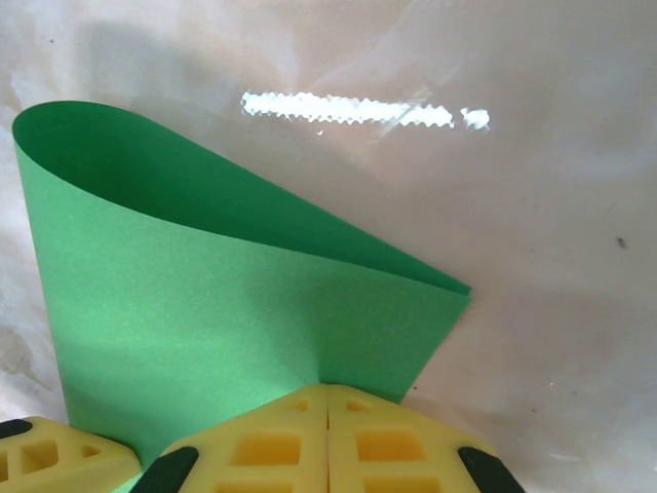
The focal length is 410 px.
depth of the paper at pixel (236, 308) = 8.6 cm
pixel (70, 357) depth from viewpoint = 11.6 cm
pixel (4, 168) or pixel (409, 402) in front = pixel (409, 402)
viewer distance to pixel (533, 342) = 6.7 cm
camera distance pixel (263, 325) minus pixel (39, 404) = -8.1 cm
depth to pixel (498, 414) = 7.5 cm
